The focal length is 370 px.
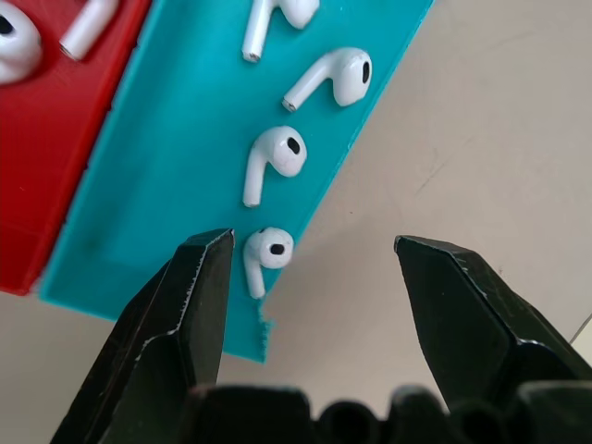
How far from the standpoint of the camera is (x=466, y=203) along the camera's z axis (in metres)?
0.155

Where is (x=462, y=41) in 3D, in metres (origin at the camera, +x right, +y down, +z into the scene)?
(0.062, -0.065, 0.130)

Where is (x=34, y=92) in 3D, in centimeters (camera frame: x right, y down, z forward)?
(-7.5, -3.8, 10.6)

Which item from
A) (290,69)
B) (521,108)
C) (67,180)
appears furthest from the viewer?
(521,108)

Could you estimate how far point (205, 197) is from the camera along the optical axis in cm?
12.7

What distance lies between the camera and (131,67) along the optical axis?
0.298 ft

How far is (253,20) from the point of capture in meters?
0.109

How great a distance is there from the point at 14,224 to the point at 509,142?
7.31 inches

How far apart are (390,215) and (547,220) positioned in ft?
0.265

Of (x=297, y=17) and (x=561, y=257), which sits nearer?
(x=297, y=17)

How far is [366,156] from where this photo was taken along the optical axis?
0.450 ft

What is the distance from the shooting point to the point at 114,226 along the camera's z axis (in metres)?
0.122

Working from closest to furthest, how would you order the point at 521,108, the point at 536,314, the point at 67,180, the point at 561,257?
the point at 536,314
the point at 67,180
the point at 521,108
the point at 561,257

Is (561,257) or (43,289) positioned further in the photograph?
(561,257)

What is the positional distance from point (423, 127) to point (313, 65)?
1.99 inches

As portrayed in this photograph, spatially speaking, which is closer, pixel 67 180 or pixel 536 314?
pixel 536 314

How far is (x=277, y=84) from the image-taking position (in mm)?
120

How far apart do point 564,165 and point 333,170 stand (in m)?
0.108

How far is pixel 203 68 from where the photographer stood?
0.114 metres

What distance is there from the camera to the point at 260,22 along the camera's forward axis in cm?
11.0

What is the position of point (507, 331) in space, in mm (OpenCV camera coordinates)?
(37, 19, 61)

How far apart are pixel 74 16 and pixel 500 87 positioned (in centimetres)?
14.8

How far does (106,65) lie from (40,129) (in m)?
0.029
